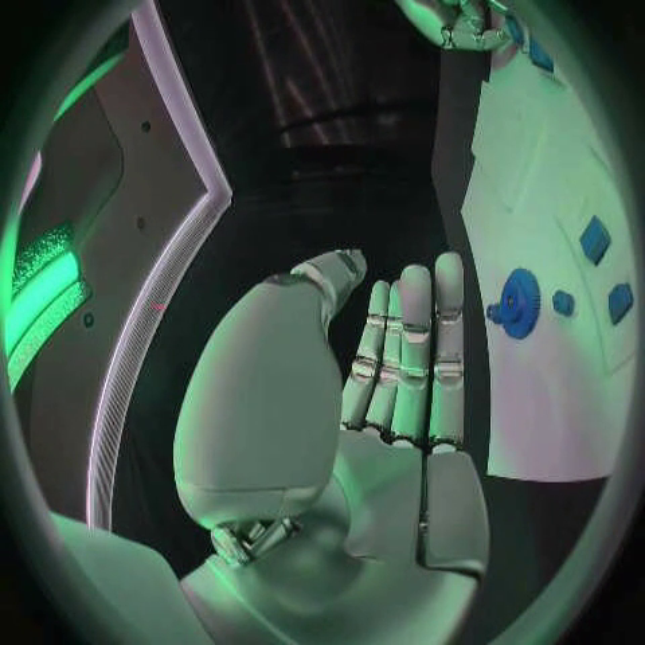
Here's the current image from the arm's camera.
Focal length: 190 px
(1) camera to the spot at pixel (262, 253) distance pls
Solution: 1025 mm
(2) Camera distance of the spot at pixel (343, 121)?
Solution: 965 mm
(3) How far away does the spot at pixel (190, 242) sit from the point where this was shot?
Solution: 1130 mm
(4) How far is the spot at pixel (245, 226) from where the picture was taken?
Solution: 1196 mm
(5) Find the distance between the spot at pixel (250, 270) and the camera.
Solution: 983 mm
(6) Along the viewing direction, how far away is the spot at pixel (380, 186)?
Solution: 1095 mm
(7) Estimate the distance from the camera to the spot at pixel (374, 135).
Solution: 986 mm
